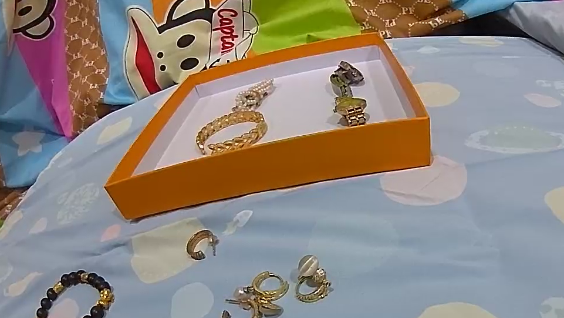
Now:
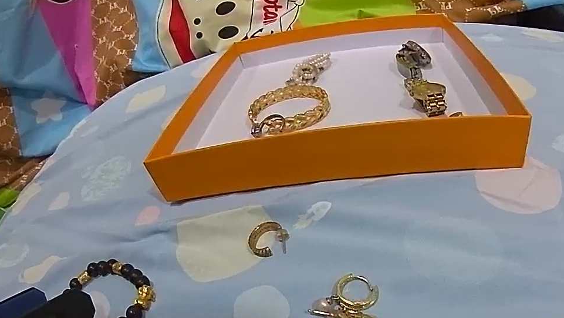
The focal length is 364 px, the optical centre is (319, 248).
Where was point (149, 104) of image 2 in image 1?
[117, 135]
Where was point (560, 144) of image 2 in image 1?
[474, 141]
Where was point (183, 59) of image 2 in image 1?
[150, 90]
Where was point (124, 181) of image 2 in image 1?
[92, 205]
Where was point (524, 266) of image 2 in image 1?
[418, 251]
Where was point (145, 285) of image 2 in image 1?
[106, 289]
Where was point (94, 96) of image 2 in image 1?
[71, 128]
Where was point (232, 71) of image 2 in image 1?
[188, 101]
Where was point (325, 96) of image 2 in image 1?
[262, 119]
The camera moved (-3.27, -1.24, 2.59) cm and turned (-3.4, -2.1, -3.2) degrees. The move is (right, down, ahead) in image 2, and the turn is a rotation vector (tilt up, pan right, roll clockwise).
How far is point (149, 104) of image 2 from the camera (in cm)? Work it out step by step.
Match in image 1: (117, 135)
Lens distortion: too large to triangulate
Depth by eye ≈ 33.4 cm
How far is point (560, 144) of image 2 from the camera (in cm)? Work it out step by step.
Match in image 1: (474, 141)
Lens distortion: too large to triangulate
Depth by eye ≈ 17.1 cm
